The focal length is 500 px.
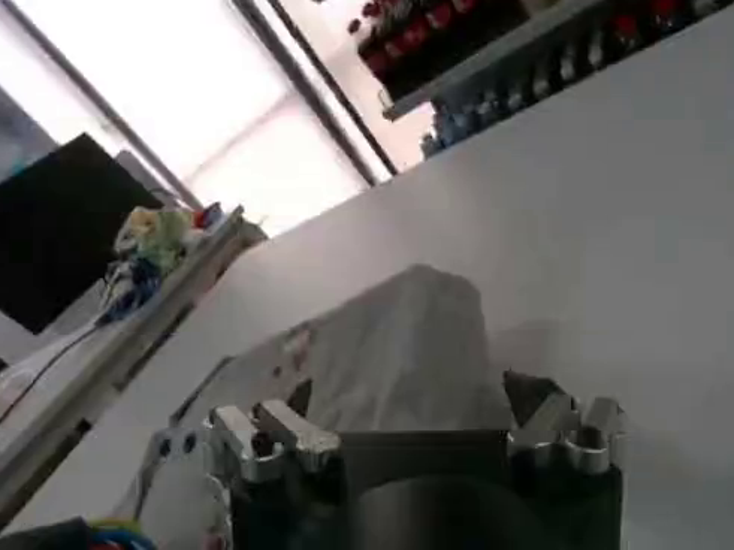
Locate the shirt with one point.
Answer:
(407, 347)

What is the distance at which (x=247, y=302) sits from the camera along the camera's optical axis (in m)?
0.62

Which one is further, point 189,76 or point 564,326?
point 189,76

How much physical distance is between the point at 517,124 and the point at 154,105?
105.52 inches

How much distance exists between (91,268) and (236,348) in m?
1.08

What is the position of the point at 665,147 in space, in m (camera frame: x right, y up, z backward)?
(0.185, 0.079, -0.294)

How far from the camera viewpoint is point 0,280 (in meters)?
1.30

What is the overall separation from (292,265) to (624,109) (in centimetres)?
40.5

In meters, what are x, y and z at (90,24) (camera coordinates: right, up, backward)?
(-1.351, 1.225, -2.516)

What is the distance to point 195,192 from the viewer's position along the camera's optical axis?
3075 millimetres

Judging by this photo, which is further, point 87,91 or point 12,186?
point 87,91

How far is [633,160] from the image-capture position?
0.31m

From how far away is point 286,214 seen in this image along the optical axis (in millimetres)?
2875

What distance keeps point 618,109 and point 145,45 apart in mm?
2628

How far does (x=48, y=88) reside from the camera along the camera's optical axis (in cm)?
298.2

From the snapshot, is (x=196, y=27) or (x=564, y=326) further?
(x=196, y=27)

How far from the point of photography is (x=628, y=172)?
30.0 cm

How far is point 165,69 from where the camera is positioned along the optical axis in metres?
2.51
